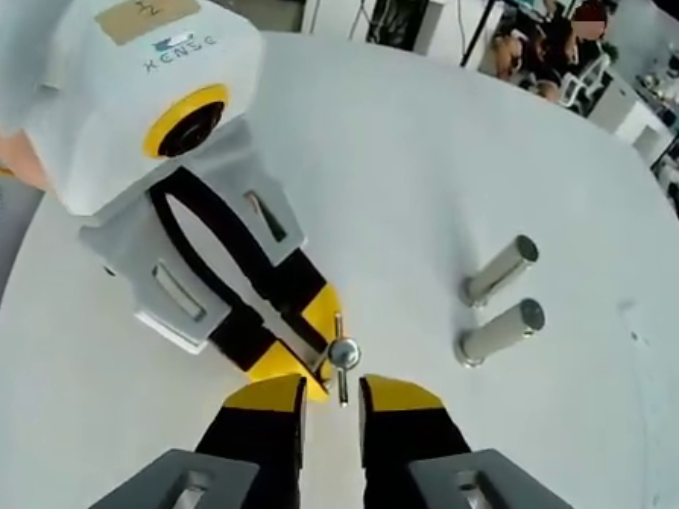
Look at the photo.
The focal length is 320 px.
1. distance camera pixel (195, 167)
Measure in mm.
It's 113mm away.
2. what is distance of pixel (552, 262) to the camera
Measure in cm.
I'd say 26.0cm.
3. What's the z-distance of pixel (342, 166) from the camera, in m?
It's about 0.261m away.
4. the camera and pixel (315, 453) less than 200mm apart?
Yes
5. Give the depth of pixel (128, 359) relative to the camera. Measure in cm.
Around 14.8cm.
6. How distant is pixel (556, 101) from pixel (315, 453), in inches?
That's roughly 87.9in.
